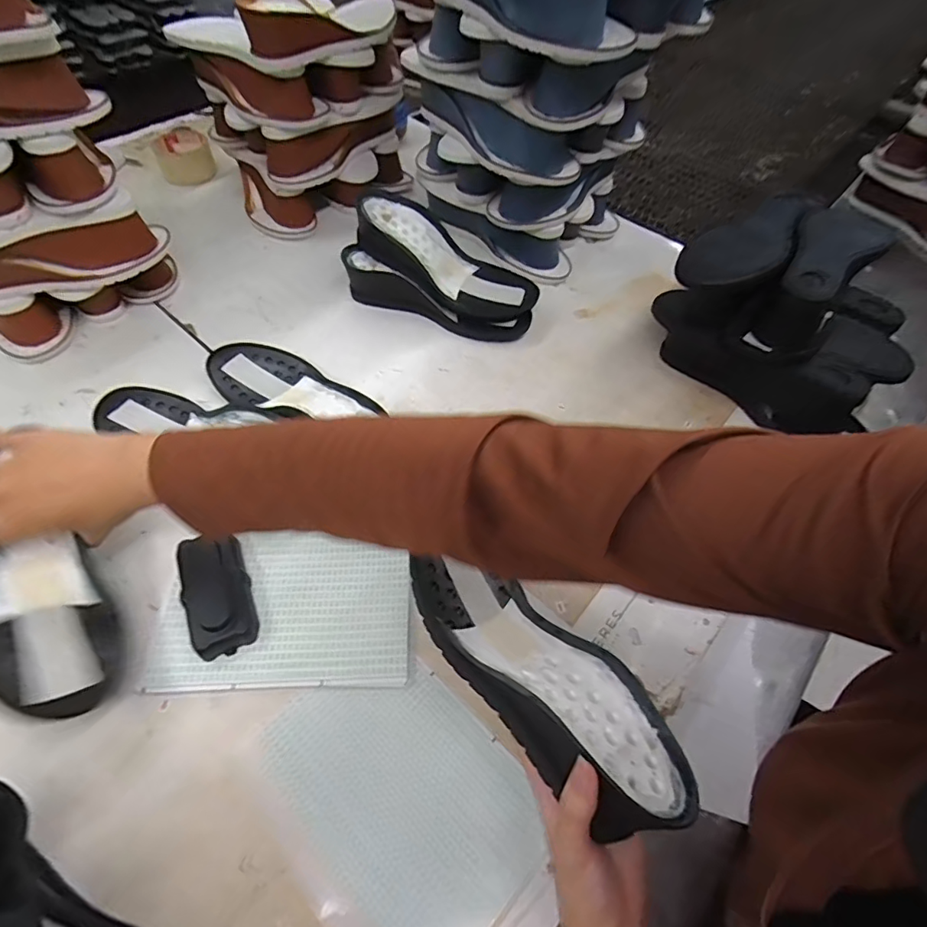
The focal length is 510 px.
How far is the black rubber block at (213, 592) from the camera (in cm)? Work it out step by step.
Opposite edges: (200, 536), (229, 656)
Physical span: about 10.4 cm
Span in the image = sqrt((229 - 200)^2 + (656 - 536)^2) = 123 px
Distance = focal length * physical span / span in the image = 510 * 10.4 / 123 = 43.1 cm
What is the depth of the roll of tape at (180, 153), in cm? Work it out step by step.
Opposite edges: (174, 129), (195, 186)
Physical span: about 10.2 cm
Span in the image = sqrt((195 - 174)^2 + (186 - 129)^2) = 61 px
Distance = focal length * physical span / span in the image = 510 * 10.2 / 61 = 85.3 cm
